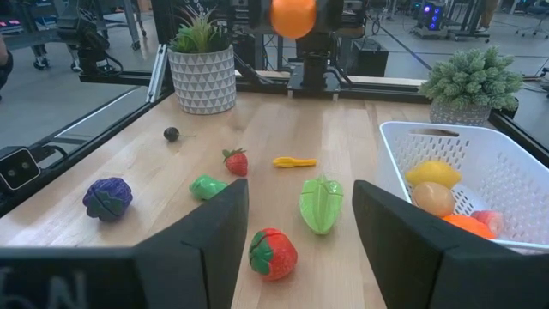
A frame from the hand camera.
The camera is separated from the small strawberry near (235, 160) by forty centimetres.
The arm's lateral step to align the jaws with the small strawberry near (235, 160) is six centimetres left.
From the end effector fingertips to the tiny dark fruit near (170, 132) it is forty-two centimetres.
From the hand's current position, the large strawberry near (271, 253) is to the left.
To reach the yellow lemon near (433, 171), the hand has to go right.
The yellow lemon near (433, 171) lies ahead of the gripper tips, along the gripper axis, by twenty-two centimetres.
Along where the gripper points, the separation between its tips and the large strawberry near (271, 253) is eleven centimetres.
